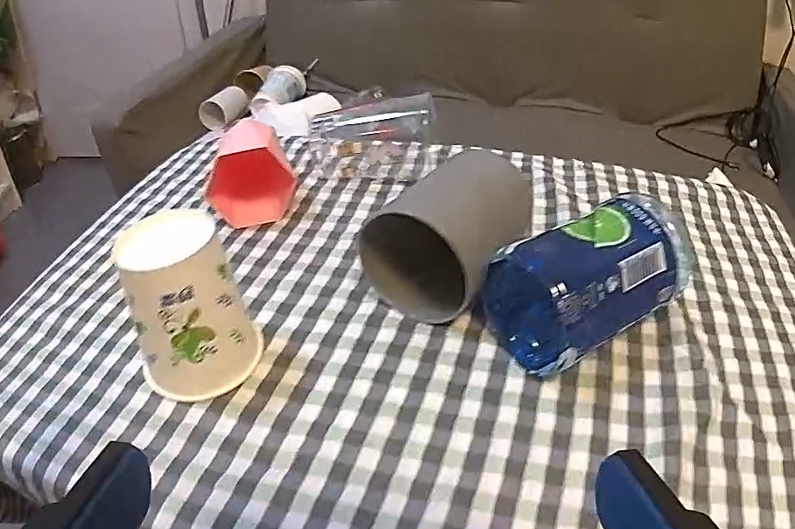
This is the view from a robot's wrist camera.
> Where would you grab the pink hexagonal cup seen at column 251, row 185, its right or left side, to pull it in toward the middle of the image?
Right
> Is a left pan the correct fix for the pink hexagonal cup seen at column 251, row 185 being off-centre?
Yes
